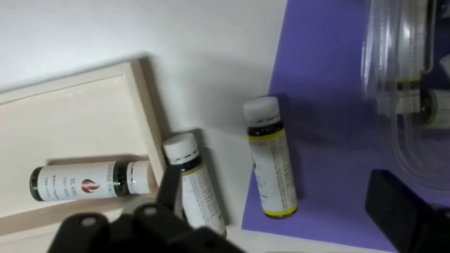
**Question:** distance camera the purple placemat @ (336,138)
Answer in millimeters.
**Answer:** 235 mm

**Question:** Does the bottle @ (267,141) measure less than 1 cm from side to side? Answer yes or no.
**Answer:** no

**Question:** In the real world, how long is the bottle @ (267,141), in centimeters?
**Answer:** 8.0 cm

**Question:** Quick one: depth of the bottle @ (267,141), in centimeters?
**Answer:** 21.4 cm

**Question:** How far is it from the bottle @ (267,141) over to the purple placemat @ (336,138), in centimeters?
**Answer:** 5.5 cm

